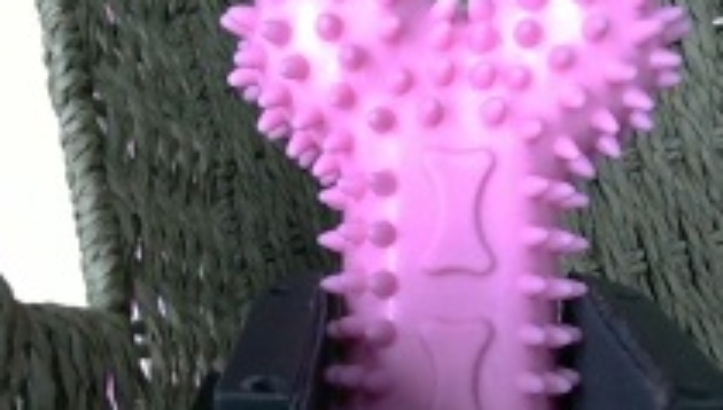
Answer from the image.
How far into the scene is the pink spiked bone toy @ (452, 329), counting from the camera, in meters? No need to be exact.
0.07
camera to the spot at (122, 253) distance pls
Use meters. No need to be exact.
0.13
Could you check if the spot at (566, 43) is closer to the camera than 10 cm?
Yes.
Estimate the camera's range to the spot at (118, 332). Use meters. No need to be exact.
0.12
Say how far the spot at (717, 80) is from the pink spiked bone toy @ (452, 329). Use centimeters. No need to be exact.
13
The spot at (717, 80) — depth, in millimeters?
178
